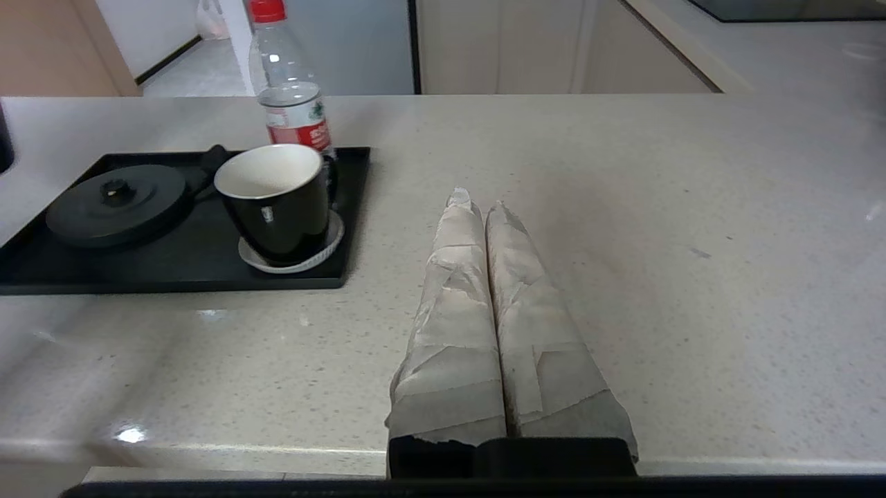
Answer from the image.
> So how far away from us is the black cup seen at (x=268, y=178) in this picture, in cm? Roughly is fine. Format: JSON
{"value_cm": 42}
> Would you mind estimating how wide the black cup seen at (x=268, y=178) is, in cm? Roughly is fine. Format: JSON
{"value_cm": 9}
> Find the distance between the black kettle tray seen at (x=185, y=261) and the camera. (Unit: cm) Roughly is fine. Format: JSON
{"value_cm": 44}
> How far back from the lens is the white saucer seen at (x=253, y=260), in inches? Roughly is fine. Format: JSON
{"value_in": 17}
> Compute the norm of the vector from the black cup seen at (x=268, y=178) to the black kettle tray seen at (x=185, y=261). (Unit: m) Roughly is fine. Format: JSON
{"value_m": 0.12}
